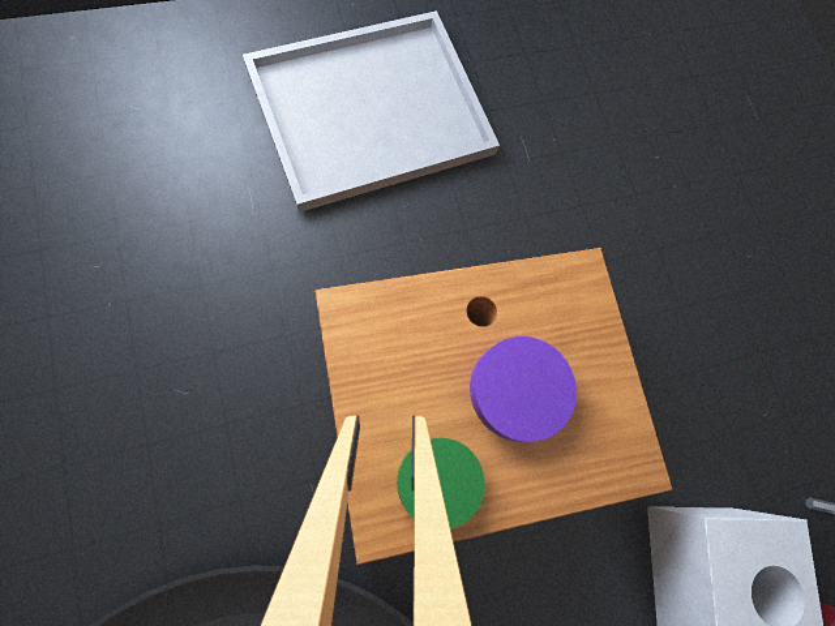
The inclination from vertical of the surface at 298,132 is 90 deg.
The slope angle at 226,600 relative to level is 22 deg.
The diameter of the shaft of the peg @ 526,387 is 5 cm.
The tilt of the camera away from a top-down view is 16 deg.
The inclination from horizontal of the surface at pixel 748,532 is 0 deg.
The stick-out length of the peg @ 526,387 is 1 cm.
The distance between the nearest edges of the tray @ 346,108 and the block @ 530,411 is 7 cm.
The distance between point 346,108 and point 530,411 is 22 cm.
